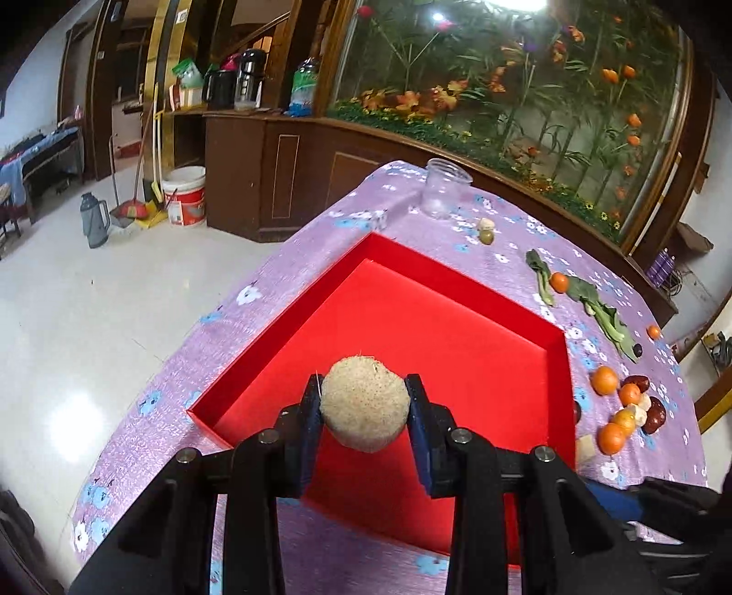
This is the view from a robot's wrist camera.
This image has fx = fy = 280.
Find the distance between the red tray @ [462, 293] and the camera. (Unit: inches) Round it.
11 in

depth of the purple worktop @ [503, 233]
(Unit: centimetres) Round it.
48 cm

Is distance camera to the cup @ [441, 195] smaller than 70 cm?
yes

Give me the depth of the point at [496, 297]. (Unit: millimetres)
259 mm

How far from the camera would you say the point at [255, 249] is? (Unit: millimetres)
1458 mm

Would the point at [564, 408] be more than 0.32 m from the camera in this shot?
no

